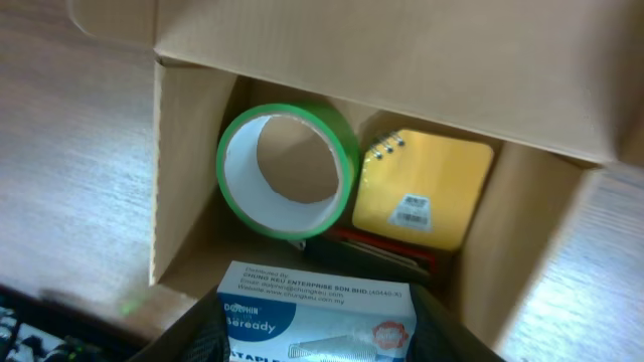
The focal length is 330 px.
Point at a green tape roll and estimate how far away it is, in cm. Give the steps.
Pixel: (285, 219)
Opposite edges: (287, 104), (287, 239)
Size in pixels = 239 − 104 = 135 px
Real size ≈ 9.0 cm
Depth = focal length × real size ÷ size in pixels = 330 × 9.0 ÷ 135 = 22.0 cm
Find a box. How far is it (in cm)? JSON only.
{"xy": [300, 313], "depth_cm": 8.2}
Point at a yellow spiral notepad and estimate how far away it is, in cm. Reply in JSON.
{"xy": [424, 167], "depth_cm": 21.8}
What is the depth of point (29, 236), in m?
0.362
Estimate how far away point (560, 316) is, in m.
0.244
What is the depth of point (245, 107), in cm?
23.6
